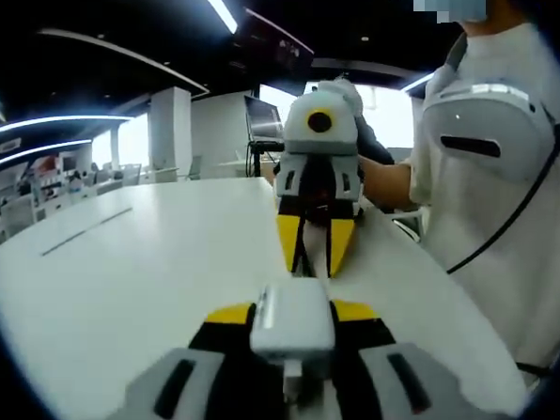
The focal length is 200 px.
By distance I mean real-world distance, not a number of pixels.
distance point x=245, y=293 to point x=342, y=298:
72 mm.
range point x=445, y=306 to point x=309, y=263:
127 mm.
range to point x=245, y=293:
141 mm.
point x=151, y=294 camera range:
130 mm.
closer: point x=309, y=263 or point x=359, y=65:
Point x=309, y=263.
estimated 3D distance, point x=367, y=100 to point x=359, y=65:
1136 mm.
